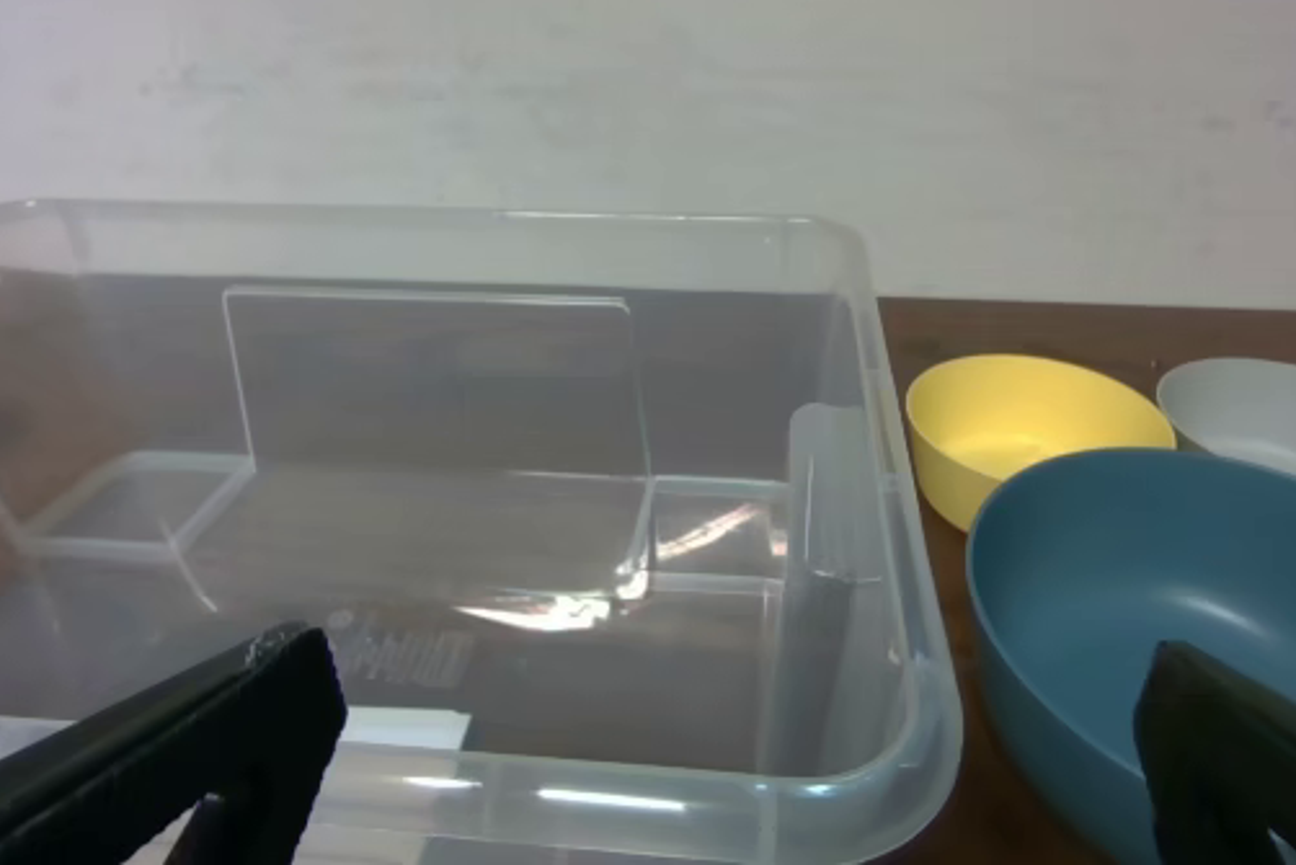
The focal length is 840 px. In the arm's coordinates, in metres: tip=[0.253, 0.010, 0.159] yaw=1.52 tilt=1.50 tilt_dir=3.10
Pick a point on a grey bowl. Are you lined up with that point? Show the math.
Grey bowl: at (1276, 414)
Going straight down, the gripper lands: below the picture
Error right in the picture ≈ 0.279 m
Error up in the picture ≈ 0.317 m
Picture right, in the arm's axes = (cos(yaw), sin(yaw)) = (cos(1.52), sin(1.52)) = (0.051, 0.999)
Picture up, in the arm's axes = (-sin(yaw), cos(yaw)) = (-0.999, 0.051)
Move = error right × picture right + error up × picture up = 0.279 × (0.051, 0.999) + 0.317 × (-0.999, 0.051) = (-0.302, 0.295) m
Goal = tip + move = (0.253, 0.010) + (-0.302, 0.295) = (-0.049, 0.305) m
Distance to move = √((-0.302)² + 0.295²) = 0.422 m
Lined up (within 0.02 m)? 0.422 ≥ 0.02, so no
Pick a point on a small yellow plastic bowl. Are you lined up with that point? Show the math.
Small yellow plastic bowl: at (1005, 411)
Going straight down, the gripper lands: below the picture
Error right in the picture ≈ 0.140 m
Error up in the picture ≈ 0.330 m
Picture right, in the arm's axes = (cos(yaw), sin(yaw)) = (cos(1.52), sin(1.52)) = (0.051, 0.999)
Picture up, in the arm's axes = (-sin(yaw), cos(yaw)) = (-0.999, 0.051)
Move = error right × picture right + error up × picture up = 0.140 × (0.051, 0.999) + 0.330 × (-0.999, 0.051) = (-0.323, 0.157) m
Goal = tip + move = (0.253, 0.010) + (-0.323, 0.157) = (-0.070, 0.167) m
Distance to move = √((-0.323)² + 0.157²) = 0.359 m
Lined up (within 0.02 m)? 0.359 ≥ 0.02, so no
